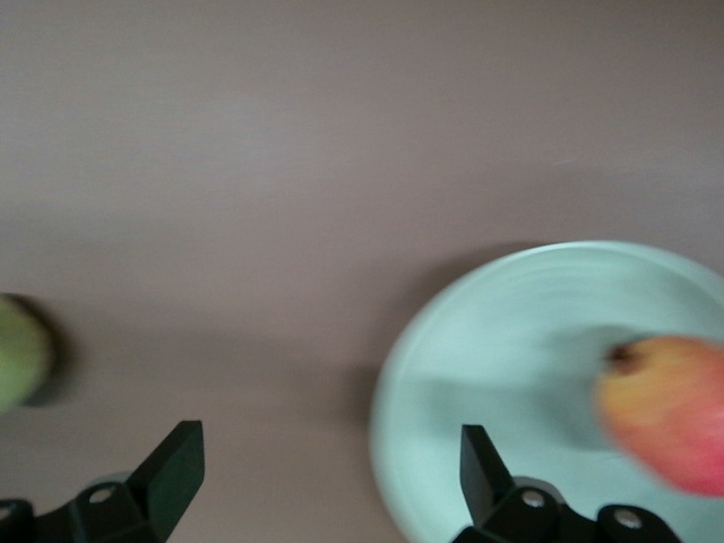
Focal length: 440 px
- Compared with panning left, does panning the camera right carry less or more chance of the red-yellow fruit @ <660, 390> blocking the middle of the view?
(a) less (b) more
- b
- To grab the red-yellow fruit @ <660, 390>, should the operator jog the gripper to the left or right, as seen in the camera image?
(a) right (b) left
- a
